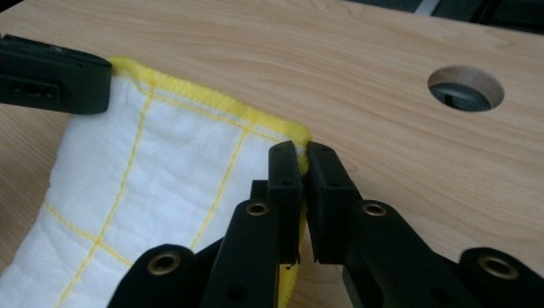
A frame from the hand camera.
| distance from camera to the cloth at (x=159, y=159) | 117mm |
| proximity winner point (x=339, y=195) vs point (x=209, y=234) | point (x=339, y=195) |
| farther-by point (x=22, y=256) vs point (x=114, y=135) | 29mm |
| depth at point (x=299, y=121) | 204mm |
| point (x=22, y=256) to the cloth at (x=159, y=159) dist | 110mm |
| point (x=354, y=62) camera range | 234mm |
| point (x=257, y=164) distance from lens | 104mm |
